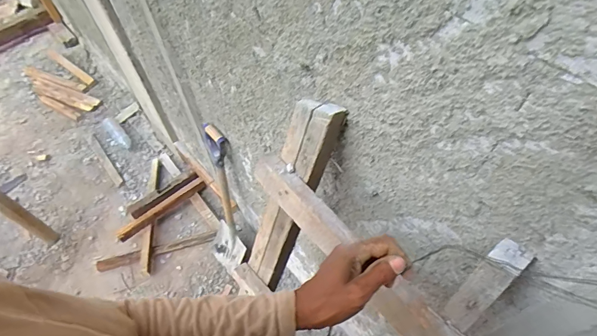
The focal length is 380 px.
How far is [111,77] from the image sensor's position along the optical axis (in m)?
2.181

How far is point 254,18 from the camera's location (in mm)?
705

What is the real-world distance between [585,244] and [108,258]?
1943 millimetres

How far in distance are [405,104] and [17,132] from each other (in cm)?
243.3

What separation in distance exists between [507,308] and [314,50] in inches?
19.77

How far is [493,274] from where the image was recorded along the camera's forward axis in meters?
0.481

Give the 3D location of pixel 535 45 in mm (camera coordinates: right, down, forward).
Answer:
(215, -110, 355)

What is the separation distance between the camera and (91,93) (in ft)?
7.766

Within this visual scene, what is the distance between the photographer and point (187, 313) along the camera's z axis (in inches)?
15.84

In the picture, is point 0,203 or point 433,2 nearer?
point 433,2

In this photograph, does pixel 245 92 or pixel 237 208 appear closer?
pixel 245 92

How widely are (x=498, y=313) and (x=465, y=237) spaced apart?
0.456ft

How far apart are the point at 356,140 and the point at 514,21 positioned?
1.113 ft

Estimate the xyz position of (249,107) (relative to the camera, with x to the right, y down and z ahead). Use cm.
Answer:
(-12.3, -15.1, 96.2)

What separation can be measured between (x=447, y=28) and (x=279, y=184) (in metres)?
0.364

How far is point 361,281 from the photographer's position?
39.6cm

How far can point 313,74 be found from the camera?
66.7cm

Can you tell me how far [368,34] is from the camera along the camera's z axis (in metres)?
0.507

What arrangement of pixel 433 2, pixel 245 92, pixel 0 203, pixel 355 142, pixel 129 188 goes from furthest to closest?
pixel 129 188, pixel 0 203, pixel 245 92, pixel 355 142, pixel 433 2

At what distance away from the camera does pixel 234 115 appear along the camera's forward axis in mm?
1084

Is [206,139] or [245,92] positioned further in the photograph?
[206,139]

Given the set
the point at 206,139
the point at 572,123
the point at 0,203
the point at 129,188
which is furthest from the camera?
the point at 129,188

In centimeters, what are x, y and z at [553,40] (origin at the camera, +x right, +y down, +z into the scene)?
(22.2, -11.0, 34.0)
